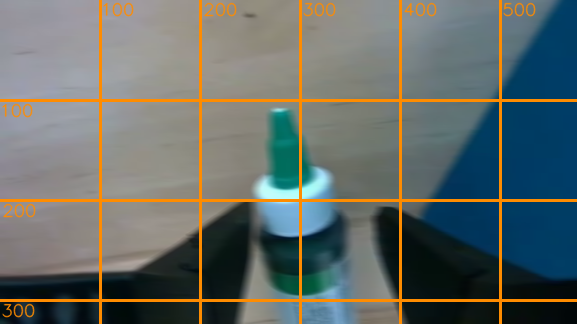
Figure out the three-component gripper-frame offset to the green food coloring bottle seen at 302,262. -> 0.7 centimeters to the left, 0.3 centimeters down, 2.3 centimeters back
